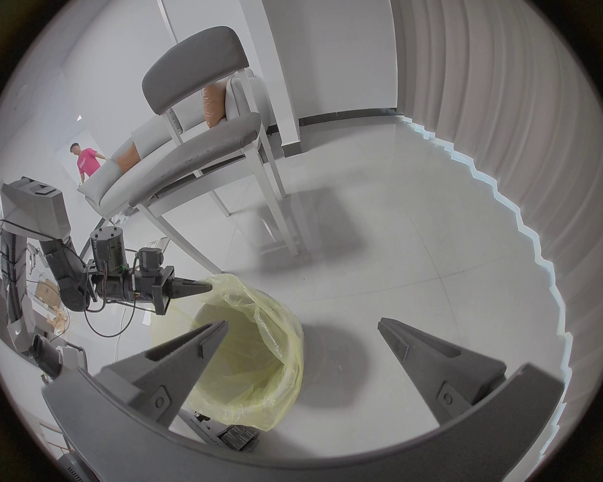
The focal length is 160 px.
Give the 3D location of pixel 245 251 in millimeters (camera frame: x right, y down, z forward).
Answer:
(-239, 40, 677)

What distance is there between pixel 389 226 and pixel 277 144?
1.258 metres

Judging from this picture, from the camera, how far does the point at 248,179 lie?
3.500 feet

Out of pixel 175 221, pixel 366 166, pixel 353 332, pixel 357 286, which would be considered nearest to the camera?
pixel 353 332

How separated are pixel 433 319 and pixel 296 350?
43.2 centimetres

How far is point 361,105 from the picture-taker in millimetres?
1329

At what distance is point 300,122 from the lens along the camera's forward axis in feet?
4.935

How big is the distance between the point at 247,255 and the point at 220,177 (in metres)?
0.393

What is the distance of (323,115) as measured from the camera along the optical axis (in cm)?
144.4

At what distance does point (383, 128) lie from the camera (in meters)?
1.180

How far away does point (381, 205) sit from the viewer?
663mm

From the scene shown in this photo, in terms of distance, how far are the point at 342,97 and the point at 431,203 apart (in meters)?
1.449

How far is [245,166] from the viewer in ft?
1.062

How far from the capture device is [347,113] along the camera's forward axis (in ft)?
4.620

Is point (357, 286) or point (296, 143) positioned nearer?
point (357, 286)

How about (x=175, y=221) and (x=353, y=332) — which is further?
(x=175, y=221)

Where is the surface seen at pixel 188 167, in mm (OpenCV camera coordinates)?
(-229, -150, 272)

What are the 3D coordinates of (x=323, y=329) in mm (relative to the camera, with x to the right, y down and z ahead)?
(64, 256, 438)

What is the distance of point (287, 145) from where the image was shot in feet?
3.469

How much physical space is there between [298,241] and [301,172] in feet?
1.693

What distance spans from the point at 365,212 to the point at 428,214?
276 millimetres

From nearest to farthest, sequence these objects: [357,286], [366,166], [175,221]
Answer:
[357,286] → [366,166] → [175,221]

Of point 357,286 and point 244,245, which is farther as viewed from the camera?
point 244,245
